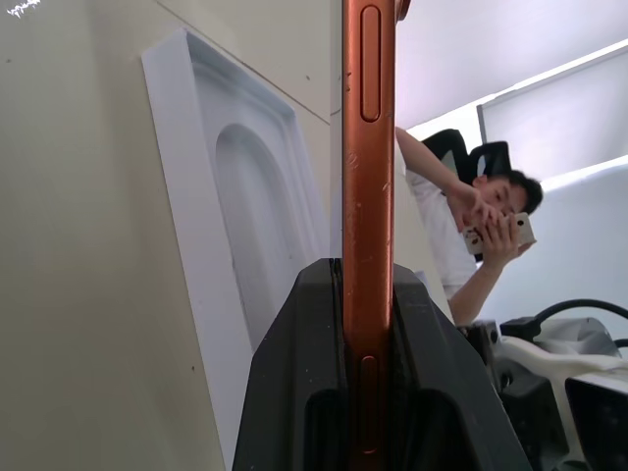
Which is nearer in depth, the spot at x=182, y=203 or the spot at x=550, y=436?
=> The spot at x=182, y=203
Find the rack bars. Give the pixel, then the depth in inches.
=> Not in view
